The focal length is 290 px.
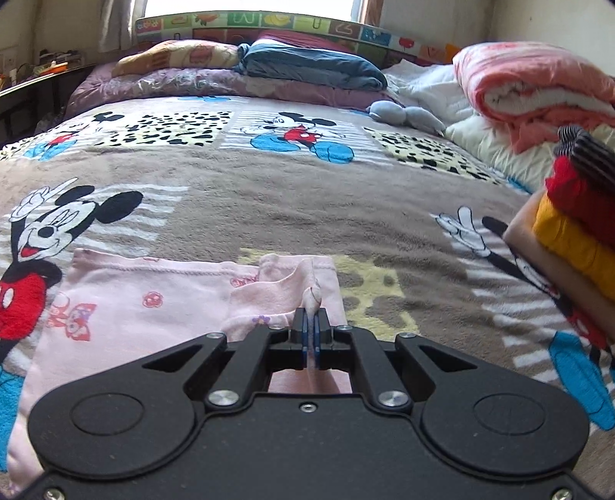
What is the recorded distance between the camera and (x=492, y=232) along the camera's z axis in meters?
0.331

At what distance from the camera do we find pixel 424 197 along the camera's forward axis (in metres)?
0.382

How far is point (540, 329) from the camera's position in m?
0.200

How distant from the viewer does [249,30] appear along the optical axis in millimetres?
1093

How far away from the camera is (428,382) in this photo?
64mm

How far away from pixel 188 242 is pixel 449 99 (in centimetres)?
106.0

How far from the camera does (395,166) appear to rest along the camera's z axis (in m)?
0.465

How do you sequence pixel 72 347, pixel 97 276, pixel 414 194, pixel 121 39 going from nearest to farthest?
pixel 72 347 → pixel 97 276 → pixel 414 194 → pixel 121 39

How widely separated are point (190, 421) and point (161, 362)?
2.9 centimetres

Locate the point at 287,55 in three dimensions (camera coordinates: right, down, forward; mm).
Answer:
(-78, -703, 878)

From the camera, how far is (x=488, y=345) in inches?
7.35

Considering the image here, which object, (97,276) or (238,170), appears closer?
(97,276)

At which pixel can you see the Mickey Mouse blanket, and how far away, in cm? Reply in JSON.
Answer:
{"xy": [269, 192], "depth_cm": 32.5}

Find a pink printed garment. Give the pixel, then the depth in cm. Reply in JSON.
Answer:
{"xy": [126, 292], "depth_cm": 17.8}

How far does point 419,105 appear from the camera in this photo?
3.060ft

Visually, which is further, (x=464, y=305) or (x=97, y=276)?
(x=464, y=305)

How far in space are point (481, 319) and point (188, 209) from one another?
11.72 inches

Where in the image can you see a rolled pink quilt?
(534, 89)

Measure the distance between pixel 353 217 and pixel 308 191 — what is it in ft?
0.226

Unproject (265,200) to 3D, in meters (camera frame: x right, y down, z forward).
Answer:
(-0.048, -0.052, 0.308)
